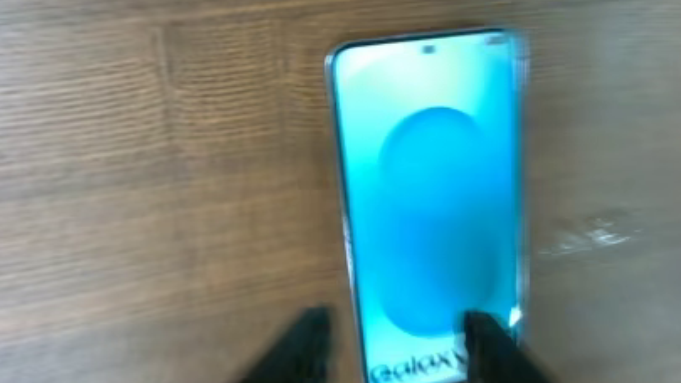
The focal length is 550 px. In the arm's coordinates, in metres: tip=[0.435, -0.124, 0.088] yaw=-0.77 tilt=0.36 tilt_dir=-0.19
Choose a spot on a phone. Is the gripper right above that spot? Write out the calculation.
Phone: at (424, 89)
Spot straight below the gripper: (312, 163)
Gap right in the picture ~ 0.040 m
Gap up in the picture ~ 0.026 m
Picture right, in the arm's axes = (cos(yaw), sin(yaw)) = (cos(-0.77), sin(-0.77)) = (0.718, -0.696)
Picture up, in the arm's axes = (-sin(yaw), cos(yaw)) = (0.696, 0.718)
Move = gap right * picture right + gap up * picture up = 0.040 * (0.718, -0.696) + 0.026 * (0.696, 0.718) = (0.047, -0.009) m
New position = tip + move = (0.435, -0.124) + (0.047, -0.009) = (0.482, -0.133) m
Length of the move = sqrt(0.047**2 + (-0.009)**2) = 0.048 m
Lined up (within 0.02 m)? 0.048 >= 0.02, so no
